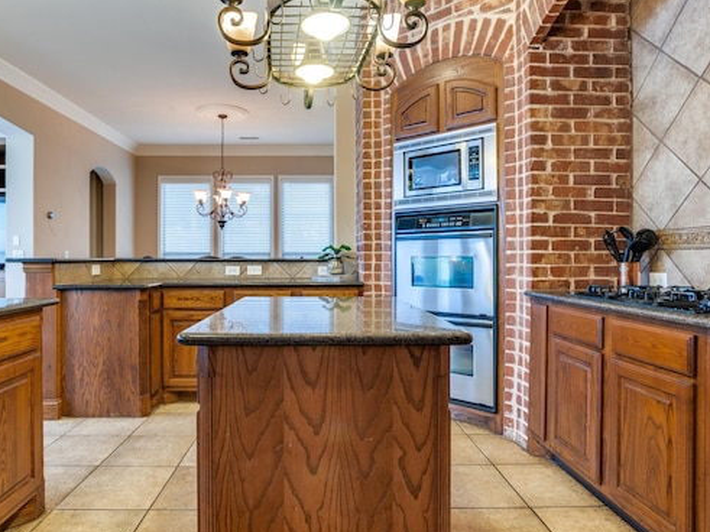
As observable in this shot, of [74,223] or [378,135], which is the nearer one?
[378,135]

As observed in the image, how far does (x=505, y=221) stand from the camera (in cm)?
275

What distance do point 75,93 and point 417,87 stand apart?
3866 mm

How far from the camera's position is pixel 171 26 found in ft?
11.4

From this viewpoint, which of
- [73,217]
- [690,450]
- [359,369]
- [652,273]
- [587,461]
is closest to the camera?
[359,369]

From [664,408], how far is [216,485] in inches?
58.0

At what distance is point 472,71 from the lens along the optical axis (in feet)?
9.34

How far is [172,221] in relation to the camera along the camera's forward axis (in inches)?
297

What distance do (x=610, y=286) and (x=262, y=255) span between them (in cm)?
586

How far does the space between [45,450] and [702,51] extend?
3780mm

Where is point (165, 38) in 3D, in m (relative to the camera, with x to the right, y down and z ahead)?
(-1.51, -1.81, 3.67)

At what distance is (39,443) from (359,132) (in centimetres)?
267

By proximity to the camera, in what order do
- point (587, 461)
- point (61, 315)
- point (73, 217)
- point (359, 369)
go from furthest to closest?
1. point (73, 217)
2. point (61, 315)
3. point (587, 461)
4. point (359, 369)

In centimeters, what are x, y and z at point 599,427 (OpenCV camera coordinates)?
(100, 66, 202)

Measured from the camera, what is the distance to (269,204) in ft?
25.1

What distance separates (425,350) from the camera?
1258 mm

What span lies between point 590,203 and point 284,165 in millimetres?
5749

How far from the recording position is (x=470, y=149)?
286 cm

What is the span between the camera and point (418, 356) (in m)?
1.26

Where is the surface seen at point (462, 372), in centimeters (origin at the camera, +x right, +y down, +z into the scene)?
(66, 66, 300)

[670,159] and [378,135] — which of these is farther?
[378,135]

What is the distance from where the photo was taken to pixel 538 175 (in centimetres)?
257

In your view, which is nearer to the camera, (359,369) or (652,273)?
(359,369)
